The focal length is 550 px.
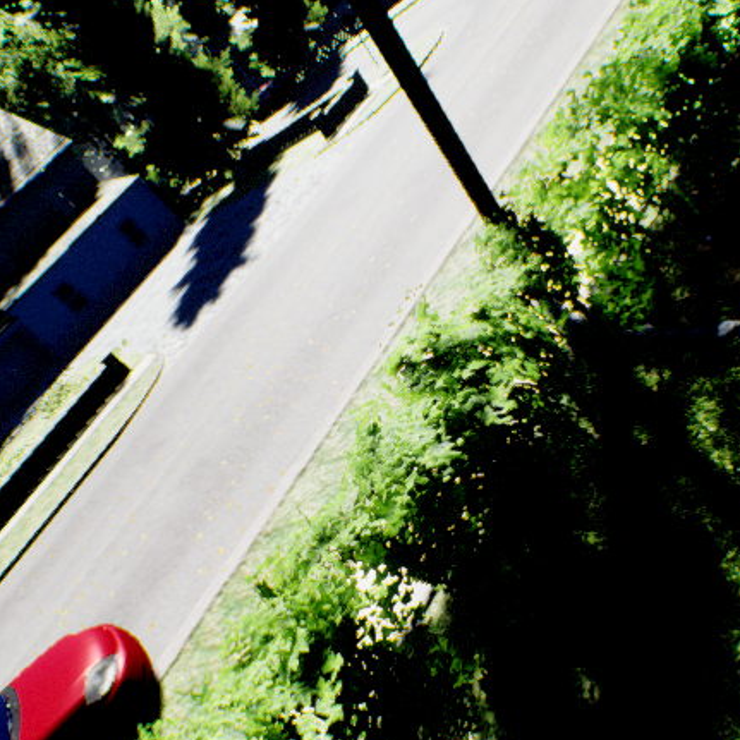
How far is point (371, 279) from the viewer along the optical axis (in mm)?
10657

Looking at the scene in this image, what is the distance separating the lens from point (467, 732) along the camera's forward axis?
3565 millimetres

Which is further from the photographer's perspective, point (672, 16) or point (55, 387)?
point (55, 387)

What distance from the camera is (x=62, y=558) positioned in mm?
11176

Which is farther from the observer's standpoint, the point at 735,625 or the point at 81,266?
the point at 81,266

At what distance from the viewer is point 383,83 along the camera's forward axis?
22.6 m

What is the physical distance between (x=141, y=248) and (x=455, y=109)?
2360 cm

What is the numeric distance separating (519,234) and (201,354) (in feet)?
37.1

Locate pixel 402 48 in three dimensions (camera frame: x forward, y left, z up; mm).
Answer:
(5295, -297, 2828)

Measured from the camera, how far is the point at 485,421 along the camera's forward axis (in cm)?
343

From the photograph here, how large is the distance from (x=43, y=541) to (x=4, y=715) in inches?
306

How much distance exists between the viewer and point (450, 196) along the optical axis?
10908 mm

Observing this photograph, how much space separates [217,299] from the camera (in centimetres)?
1714

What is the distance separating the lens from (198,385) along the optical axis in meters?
13.0

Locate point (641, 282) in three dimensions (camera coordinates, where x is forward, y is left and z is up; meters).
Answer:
(4.92, -2.40, 0.75)

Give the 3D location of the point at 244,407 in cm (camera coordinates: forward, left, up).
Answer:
(1039, 236, -76)

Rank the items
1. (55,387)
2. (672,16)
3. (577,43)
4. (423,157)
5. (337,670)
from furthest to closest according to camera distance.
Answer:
(55,387) → (423,157) → (577,43) → (672,16) → (337,670)

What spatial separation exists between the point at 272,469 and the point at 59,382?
22855 millimetres

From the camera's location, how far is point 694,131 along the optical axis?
17.1 feet

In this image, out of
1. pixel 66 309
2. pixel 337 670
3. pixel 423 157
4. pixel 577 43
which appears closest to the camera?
pixel 337 670

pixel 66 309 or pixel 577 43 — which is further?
pixel 66 309

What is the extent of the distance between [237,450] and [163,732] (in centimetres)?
454

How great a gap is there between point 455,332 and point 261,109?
149ft
